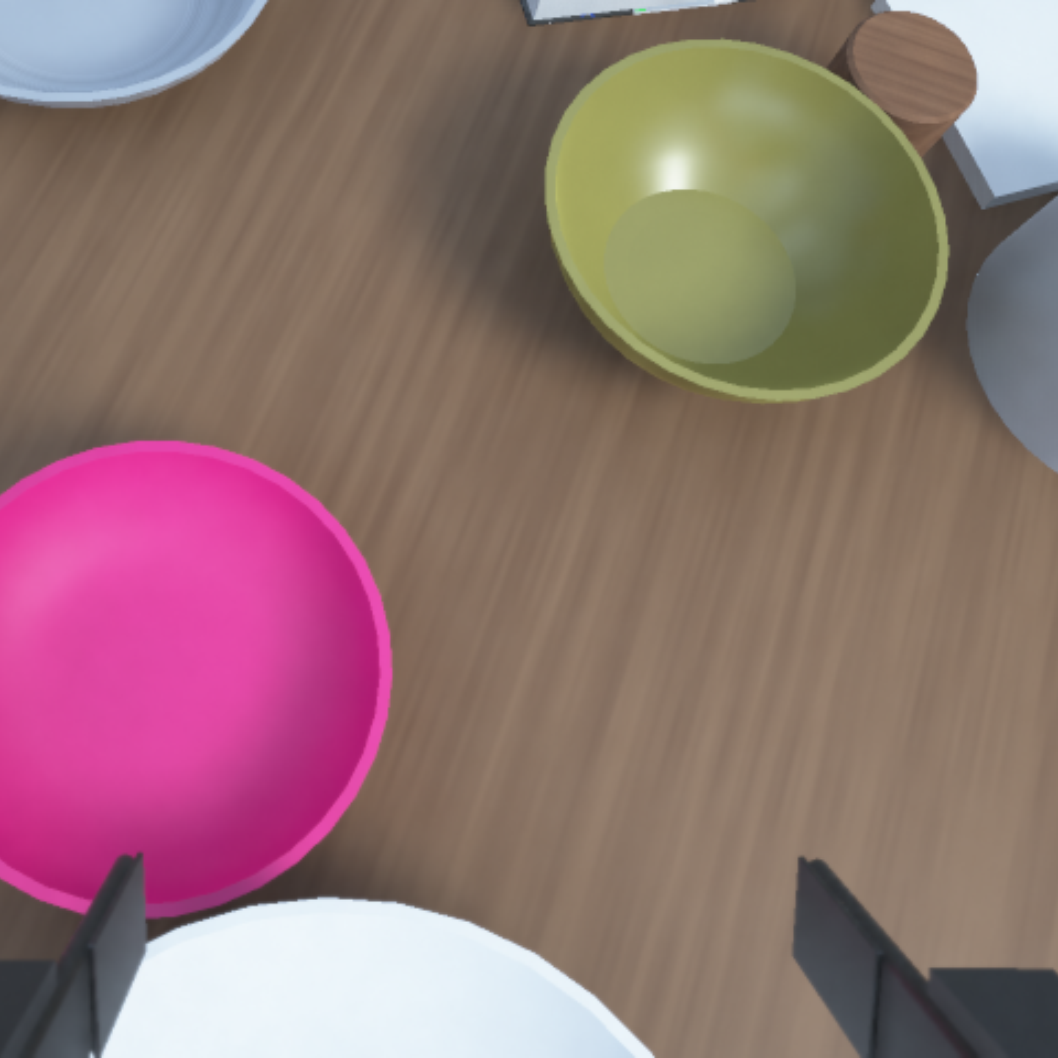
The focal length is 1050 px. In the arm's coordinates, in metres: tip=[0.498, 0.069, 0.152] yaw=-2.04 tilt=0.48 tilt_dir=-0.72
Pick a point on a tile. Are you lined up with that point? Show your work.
Tile: at (1015, 93)
Going straight down, the gripper lands at: (373, 884)
Offset right in the picture ~ 0.222 m
Offset up in the picture ~ 0.259 m
Picture right, in the arm's axes = (cos(yaw), sin(yaw)) = (cos(-2.04), sin(-2.04)) = (-0.452, -0.892)
Picture up, in the arm's axes = (-sin(yaw), cos(yaw)) = (0.892, -0.452)
Move = offset right * picture right + offset up * picture up = 0.222 * (-0.452, -0.892) + 0.259 * (0.892, -0.452) = (0.131, -0.315) m
New position = tip + move = (0.498, 0.069) + (0.131, -0.315) = (0.629, -0.246) m
Length of the move = sqrt(0.131**2 + (-0.315)**2) = 0.341 m
Lined up (within 0.02 m)? 0.341 >= 0.02, so no
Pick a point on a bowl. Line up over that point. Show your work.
Bowl: at (146, 675)
Going straight down, the gripper lands at: (373, 884)
Offset right in the picture ~ -0.060 m
Offset up in the picture ~ 0.052 m
Picture right, in the arm's axes = (cos(yaw), sin(yaw)) = (cos(-2.04), sin(-2.04)) = (-0.452, -0.892)
Picture up, in the arm's axes = (-sin(yaw), cos(yaw)) = (0.892, -0.452)
Move = offset right * picture right + offset up * picture up = -0.060 * (-0.452, -0.892) + 0.052 * (0.892, -0.452) = (0.074, 0.030) m
New position = tip + move = (0.498, 0.069) + (0.074, 0.030) = (0.572, 0.099) m
Length of the move = sqrt(0.074**2 + 0.030**2) = 0.080 m
Already lined up (within 0.02 m)? 0.080 >= 0.02, so no
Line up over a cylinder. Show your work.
Cylinder: at (911, 73)
Going straight down, the gripper lands at: (373, 884)
Offset right in the picture ~ 0.159 m
Offset up in the picture ~ 0.233 m
Picture right, in the arm's axes = (cos(yaw), sin(yaw)) = (cos(-2.04), sin(-2.04)) = (-0.452, -0.892)
Picture up, in the arm's axes = (-sin(yaw), cos(yaw)) = (0.892, -0.452)
Move = offset right * picture right + offset up * picture up = 0.159 * (-0.452, -0.892) + 0.233 * (0.892, -0.452) = (0.136, -0.247) m
New position = tip + move = (0.498, 0.069) + (0.136, -0.247) = (0.634, -0.178) m
Length of the move = sqrt(0.136**2 + (-0.247)**2) = 0.282 m
Already lined up (within 0.02 m)? 0.282 >= 0.02, so no
